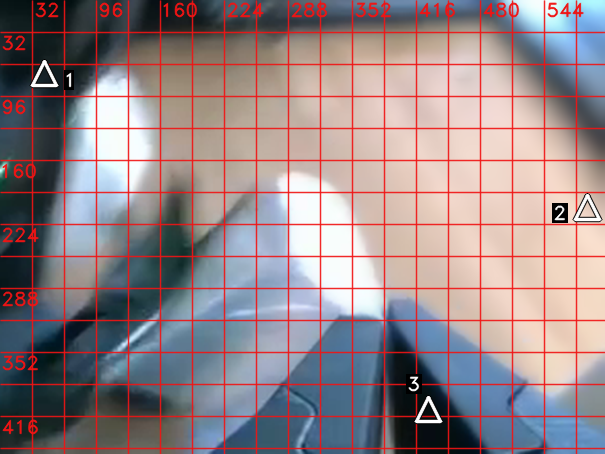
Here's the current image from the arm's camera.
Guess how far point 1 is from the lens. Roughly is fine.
0.21 meters.
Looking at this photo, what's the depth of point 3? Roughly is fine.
0.08 meters.
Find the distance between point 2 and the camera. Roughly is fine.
0.60 meters.
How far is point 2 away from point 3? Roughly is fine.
0.58 meters.
